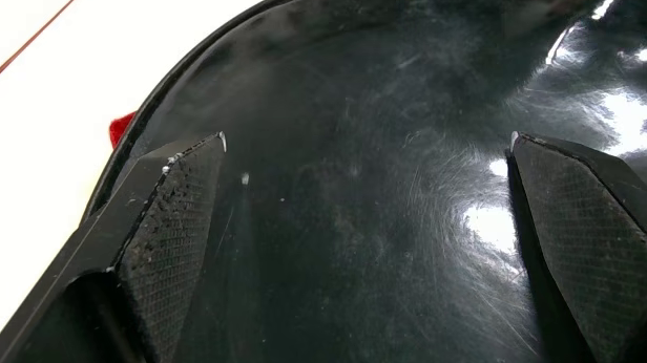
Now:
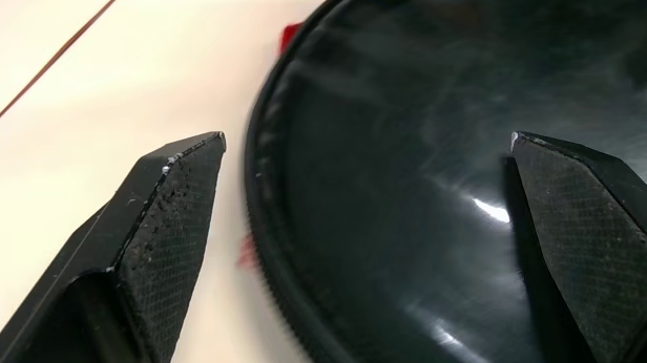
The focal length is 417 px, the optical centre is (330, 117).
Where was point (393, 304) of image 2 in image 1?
out of view
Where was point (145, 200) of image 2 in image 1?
on the gripper
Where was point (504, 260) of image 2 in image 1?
moved
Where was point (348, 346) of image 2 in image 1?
out of view
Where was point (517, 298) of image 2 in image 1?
moved
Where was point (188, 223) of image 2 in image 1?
on the gripper
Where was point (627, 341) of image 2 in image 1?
on the gripper
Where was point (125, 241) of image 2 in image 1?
on the gripper
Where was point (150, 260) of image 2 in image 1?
on the gripper
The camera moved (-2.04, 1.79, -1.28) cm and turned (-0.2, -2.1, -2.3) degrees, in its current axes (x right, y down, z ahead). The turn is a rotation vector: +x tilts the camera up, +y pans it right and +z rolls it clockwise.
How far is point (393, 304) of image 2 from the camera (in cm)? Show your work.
Match in image 1: out of view, so can't triangulate
Estimated depth ≈ 8.4 cm
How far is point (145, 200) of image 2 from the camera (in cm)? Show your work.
Match in image 1: it moves with the camera, so can't triangulate
Estimated depth ≈ 6.6 cm
